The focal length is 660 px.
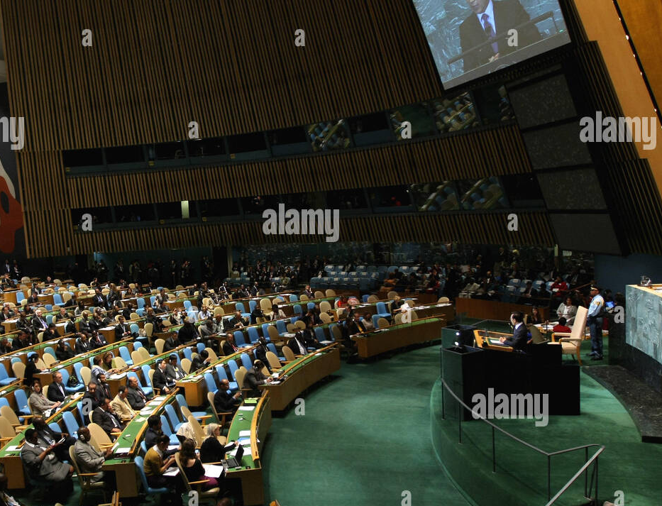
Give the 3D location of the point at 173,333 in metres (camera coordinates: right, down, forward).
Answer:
(-3.20, 1.64, 13.22)

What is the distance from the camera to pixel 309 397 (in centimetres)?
1197

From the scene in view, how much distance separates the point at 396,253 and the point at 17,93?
14592 millimetres

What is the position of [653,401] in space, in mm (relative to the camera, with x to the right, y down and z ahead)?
(4087, 1883, 8542)

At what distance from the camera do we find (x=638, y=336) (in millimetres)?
9239

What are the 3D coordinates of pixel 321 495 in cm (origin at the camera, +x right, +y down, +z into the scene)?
(-12, 286, 776)

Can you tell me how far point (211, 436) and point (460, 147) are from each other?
1146 centimetres

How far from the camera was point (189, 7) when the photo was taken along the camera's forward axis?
20.9 m

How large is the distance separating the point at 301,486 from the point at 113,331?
26.4ft

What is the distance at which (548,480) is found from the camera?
6081 mm

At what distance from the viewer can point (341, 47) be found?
18.8 m

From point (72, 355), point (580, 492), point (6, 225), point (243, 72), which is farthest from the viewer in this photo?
point (6, 225)

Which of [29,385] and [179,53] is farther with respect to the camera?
[179,53]

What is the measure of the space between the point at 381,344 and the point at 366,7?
30.1ft

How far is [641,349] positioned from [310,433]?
481cm

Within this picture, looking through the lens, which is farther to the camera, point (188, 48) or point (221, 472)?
point (188, 48)

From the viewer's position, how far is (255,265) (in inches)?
1010

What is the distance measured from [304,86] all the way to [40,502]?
15.3 meters

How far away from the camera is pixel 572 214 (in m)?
13.2

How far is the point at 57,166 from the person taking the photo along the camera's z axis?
23362 mm

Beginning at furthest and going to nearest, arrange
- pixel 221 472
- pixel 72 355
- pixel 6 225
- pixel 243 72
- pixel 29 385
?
pixel 6 225 → pixel 243 72 → pixel 72 355 → pixel 29 385 → pixel 221 472

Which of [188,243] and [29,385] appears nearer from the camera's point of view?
[29,385]

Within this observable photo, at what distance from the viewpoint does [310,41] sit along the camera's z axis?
63.7 ft
